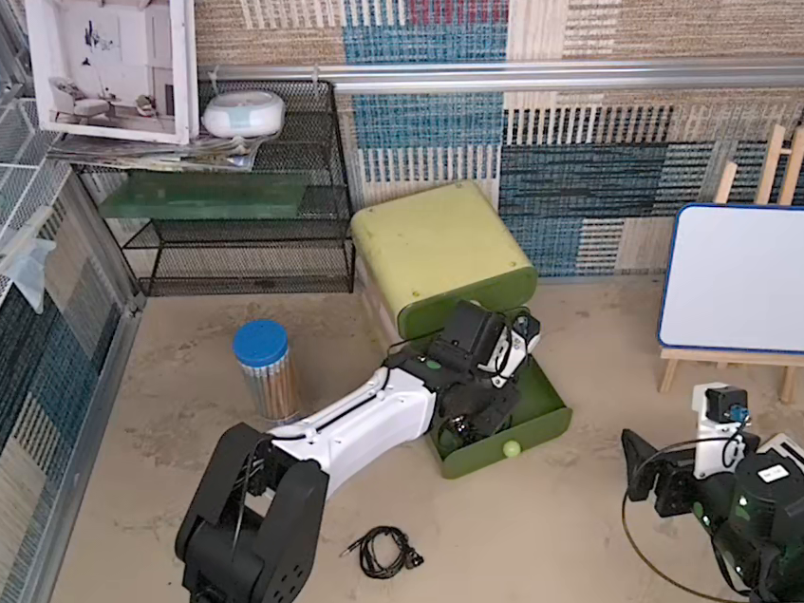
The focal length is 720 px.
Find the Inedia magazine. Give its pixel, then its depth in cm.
(105, 75), 82.3 cm
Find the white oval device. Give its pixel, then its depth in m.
(234, 113), 0.882 m
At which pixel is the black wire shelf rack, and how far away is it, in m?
(265, 227), 1.171 m
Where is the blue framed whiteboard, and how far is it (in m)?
(738, 277), 0.980 m
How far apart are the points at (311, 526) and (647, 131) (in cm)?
79.8
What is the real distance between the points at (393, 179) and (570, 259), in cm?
34.1
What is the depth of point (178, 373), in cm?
113.4
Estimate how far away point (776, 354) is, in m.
1.01
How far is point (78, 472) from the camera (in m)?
1.07
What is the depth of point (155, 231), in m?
1.15
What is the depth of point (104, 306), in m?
1.20
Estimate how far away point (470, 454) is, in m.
0.96
